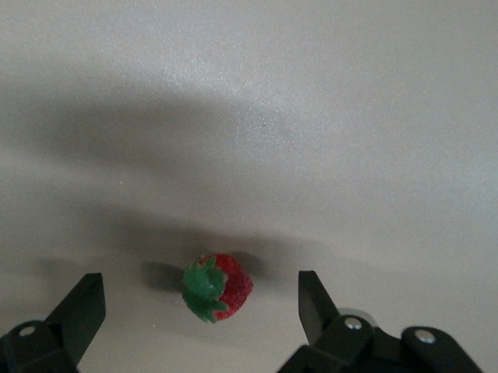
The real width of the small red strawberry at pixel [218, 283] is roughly 3.3 cm.
